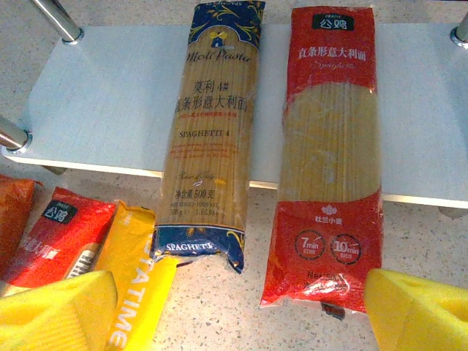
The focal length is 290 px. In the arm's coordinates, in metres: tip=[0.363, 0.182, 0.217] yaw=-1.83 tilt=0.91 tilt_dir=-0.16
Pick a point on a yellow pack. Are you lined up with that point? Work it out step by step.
Yellow pack: pixel (143, 281)
Where the gripper would land, going straight down: (262, 300)
Offset right in the image ≈ -0.116 m
Offset up in the image ≈ 0.020 m
Image right, in the arm's axes = (cos(yaw), sin(yaw)) = (cos(-1.83), sin(-1.83)) = (-0.256, -0.967)
Image up, in the arm's axes = (-sin(yaw), cos(yaw)) = (0.967, -0.256)
Move = offset right · image right + offset up · image up = -0.116 · (-0.256, -0.967) + 0.020 · (0.967, -0.256) = (0.049, 0.107) m
Goal = tip + move = (0.363, 0.182) + (0.049, 0.107) = (0.412, 0.289) m
Distance to move = √(0.049² + 0.107²) = 0.118 m
Lined up (within 0.02 m)? 0.118 ≥ 0.02, so no
